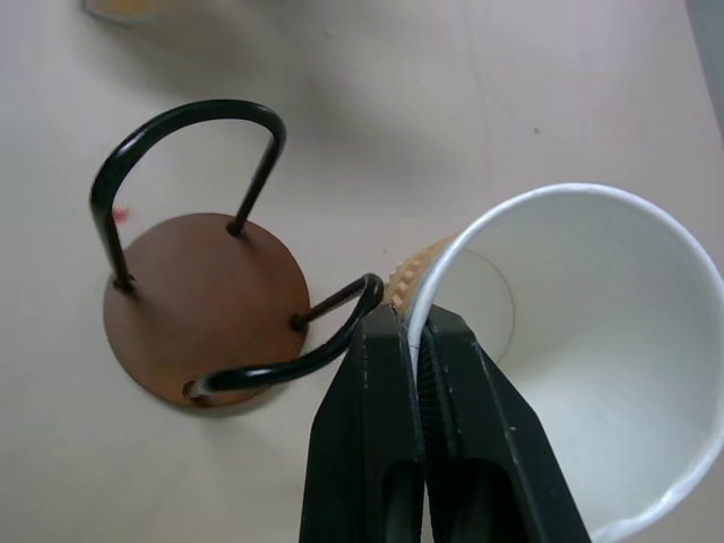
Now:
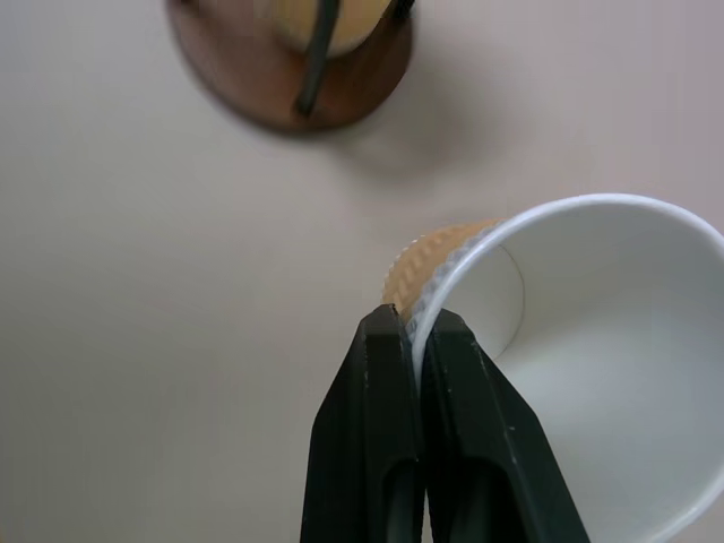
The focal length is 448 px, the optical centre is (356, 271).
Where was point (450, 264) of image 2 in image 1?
moved
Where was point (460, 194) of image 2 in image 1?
[296, 435]
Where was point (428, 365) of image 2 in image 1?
on the gripper
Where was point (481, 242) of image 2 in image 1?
moved
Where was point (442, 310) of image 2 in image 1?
on the gripper
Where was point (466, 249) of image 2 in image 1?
moved
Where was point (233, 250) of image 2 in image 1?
[64, 481]
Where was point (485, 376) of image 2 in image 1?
on the gripper
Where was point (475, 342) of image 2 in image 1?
on the gripper
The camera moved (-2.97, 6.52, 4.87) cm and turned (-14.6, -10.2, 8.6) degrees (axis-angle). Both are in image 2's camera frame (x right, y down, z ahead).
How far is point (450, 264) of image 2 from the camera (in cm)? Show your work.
Same point in image 1: it moved, so can't triangulate
Estimated depth ~ 7.6 cm
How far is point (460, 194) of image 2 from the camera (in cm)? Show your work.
Same point in image 1: (296, 435)
Lens distortion: small
Corrected for the turn = (296, 435) rotated by (14.6, 10.2, -8.6) degrees = (393, 315)
Shift in y = 315 - 194 = 121 px
Pixels from centre = 315 - 271 = 44 px
Depth = (focal length * move down - pixels from centre * move ahead) / shift = (448 * 6.52 - 44 * 4.87) / 121 = (2920.96 - 214.28) / 121 = 2706.68 / 121 = 22.4 cm
